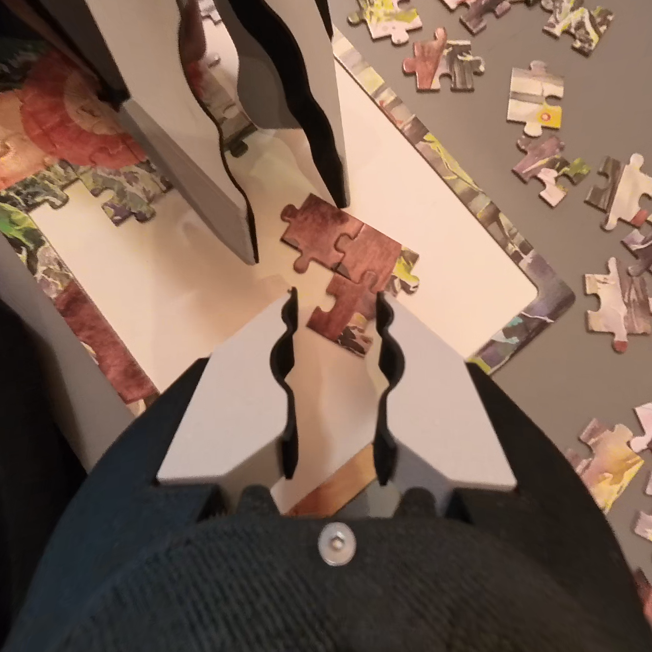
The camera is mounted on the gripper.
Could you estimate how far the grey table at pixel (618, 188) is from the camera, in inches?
6.8 in.

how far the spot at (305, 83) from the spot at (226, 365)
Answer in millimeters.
116 mm.

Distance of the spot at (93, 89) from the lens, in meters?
0.182 m.

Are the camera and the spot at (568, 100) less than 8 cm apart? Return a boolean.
False

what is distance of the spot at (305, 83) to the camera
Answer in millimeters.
128 mm.

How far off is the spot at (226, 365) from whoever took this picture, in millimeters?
92 mm.

